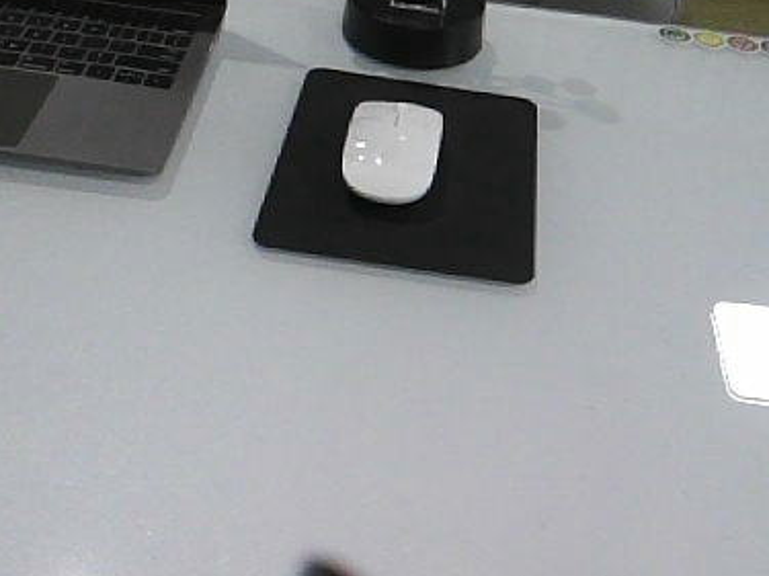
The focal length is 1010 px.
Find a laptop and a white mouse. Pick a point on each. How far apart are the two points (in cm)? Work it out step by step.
Laptop: at (48, 42), depth ≈ 68.2 cm
White mouse: at (394, 136), depth ≈ 62.6 cm
Difference in the image plane ≈ 24.5 cm
Depth difference = 68.2 - 62.6 = 5.6 cm
Distance = √(difference in the image plane² + depth difference²) = √(24.5² + 5.6²) = 25.1 cm
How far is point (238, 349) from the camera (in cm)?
51.4
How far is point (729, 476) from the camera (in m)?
0.49
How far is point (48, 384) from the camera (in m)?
0.48
